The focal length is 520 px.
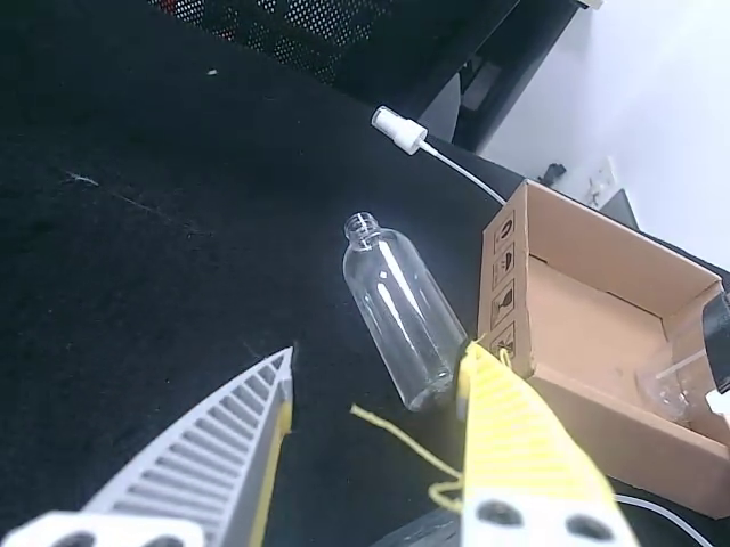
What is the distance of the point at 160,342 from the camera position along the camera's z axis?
9.07 inches

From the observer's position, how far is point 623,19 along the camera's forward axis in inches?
58.83

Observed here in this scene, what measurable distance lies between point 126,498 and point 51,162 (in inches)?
9.92

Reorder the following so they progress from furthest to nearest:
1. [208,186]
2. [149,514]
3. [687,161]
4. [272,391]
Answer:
[687,161]
[208,186]
[272,391]
[149,514]

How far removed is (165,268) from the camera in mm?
256

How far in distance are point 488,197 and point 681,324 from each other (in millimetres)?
165

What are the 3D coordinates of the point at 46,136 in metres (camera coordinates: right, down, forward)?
(-0.167, -0.071, 0.284)

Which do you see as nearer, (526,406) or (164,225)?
(526,406)

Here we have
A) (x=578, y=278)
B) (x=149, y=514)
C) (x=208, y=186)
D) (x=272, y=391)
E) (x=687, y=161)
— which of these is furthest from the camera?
(x=687, y=161)

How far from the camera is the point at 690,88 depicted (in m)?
1.381

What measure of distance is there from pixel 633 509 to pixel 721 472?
0.151 ft

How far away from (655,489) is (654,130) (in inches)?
57.86

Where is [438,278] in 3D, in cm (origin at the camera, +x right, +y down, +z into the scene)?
(5.5, 0.8, 32.4)

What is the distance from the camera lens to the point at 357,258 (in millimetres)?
266

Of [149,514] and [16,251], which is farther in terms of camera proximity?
[16,251]

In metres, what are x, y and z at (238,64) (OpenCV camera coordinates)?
(-0.087, -0.156, 0.401)

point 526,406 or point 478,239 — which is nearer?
point 526,406

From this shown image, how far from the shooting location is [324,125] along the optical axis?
0.388 meters

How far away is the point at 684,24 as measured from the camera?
1409 millimetres

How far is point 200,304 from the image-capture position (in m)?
0.250

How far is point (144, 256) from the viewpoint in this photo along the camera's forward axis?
256 millimetres

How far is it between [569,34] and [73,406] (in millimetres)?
1773

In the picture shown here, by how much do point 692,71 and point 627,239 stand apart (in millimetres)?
1362
